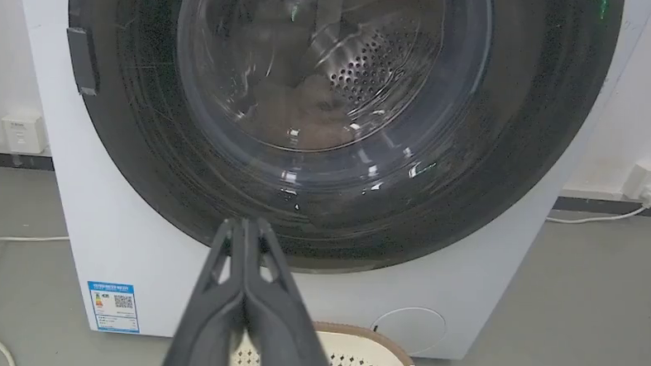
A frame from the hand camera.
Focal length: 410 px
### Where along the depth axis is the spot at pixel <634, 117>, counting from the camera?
Roughly 113.8 cm from the viewpoint.

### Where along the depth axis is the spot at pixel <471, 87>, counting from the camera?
Roughly 44.7 cm from the viewpoint.

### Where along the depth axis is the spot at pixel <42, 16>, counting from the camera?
Roughly 36.0 cm from the viewpoint.

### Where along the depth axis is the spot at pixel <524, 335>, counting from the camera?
Roughly 81.5 cm from the viewpoint.

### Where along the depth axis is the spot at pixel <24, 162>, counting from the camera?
Roughly 101.0 cm from the viewpoint.

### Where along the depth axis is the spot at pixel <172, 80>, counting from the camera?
Roughly 41.2 cm from the viewpoint.

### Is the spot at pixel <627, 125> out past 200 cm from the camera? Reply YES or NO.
NO.

